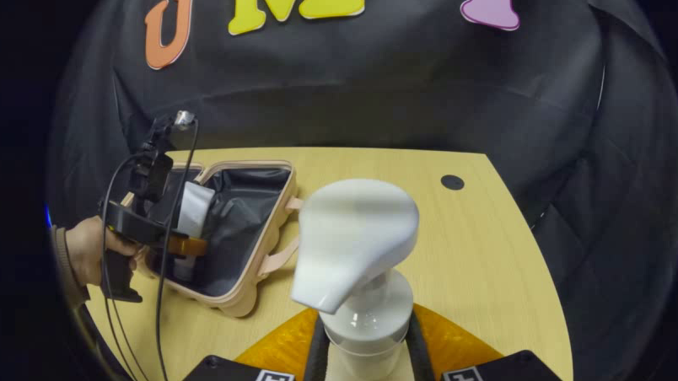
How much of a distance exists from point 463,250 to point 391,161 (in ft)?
1.029

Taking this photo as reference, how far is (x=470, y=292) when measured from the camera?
33.6 centimetres

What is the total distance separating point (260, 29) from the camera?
1.694 feet

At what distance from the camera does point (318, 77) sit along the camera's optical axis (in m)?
0.583

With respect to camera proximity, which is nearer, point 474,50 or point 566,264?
point 474,50

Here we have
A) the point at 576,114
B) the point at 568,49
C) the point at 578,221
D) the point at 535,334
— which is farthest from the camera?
the point at 578,221

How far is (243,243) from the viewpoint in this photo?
447mm

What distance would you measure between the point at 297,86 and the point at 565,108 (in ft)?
2.413

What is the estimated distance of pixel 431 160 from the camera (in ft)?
2.049

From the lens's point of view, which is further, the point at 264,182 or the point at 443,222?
the point at 264,182

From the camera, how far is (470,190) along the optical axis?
0.521m

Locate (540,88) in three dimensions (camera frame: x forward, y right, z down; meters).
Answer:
(0.483, 0.503, -0.297)

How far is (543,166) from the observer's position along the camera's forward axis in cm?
64.6

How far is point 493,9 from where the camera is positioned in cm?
36.3

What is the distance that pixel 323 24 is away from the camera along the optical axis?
0.487 meters

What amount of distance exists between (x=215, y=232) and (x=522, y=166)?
832 millimetres

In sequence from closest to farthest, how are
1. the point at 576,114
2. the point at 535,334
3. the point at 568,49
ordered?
the point at 535,334 < the point at 568,49 < the point at 576,114

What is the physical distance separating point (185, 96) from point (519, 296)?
1.022 metres

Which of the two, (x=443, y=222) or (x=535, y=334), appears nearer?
(x=535, y=334)

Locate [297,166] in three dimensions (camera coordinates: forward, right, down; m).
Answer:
(0.653, -0.105, -0.067)

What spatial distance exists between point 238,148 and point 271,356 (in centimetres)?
76.7

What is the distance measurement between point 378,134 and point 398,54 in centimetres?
24.1

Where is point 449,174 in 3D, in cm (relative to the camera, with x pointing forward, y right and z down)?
(57.2, 25.2, -4.0)
